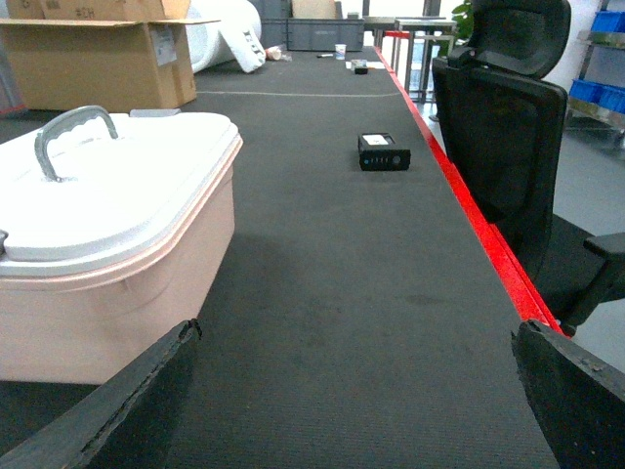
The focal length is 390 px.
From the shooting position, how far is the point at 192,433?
0.312 meters

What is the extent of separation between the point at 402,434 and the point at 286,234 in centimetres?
33.3

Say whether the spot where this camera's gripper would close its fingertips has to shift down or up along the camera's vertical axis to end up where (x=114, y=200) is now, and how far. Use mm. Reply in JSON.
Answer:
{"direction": "up", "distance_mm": 54}

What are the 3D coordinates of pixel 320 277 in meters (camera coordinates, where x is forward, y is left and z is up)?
(0.482, -0.001, -0.042)

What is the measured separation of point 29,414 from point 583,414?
0.396 m

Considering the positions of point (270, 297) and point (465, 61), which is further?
point (465, 61)

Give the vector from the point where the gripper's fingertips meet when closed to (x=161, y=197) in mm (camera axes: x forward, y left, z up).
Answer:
(189, 126, 57)

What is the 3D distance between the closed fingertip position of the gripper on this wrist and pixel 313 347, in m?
0.294

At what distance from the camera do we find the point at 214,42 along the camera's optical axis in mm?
1752

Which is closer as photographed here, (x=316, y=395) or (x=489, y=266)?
(x=316, y=395)

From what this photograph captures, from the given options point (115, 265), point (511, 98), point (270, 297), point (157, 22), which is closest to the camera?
point (115, 265)

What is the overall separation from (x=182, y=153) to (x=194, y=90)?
1.119 m

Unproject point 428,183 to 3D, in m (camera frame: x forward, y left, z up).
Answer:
(0.747, -0.206, 0.115)

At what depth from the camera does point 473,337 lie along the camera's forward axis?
39.6 cm

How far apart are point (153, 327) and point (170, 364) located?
9.63 inches

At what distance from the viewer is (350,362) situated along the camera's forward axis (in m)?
0.369

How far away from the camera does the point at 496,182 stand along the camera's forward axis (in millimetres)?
1001

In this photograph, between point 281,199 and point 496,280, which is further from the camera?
point 281,199

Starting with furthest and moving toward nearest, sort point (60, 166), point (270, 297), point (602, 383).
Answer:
point (270, 297), point (60, 166), point (602, 383)

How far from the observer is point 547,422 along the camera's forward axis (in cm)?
8.6

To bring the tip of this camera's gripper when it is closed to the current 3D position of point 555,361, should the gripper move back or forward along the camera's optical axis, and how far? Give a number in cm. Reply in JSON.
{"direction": "back", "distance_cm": 1.8}

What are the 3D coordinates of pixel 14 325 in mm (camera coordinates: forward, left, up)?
(277, 217, -58)

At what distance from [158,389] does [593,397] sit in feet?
0.281

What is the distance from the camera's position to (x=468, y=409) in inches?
12.86

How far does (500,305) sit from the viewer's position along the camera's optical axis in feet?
1.440

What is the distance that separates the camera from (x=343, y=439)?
0.306 metres

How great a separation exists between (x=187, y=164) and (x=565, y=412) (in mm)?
335
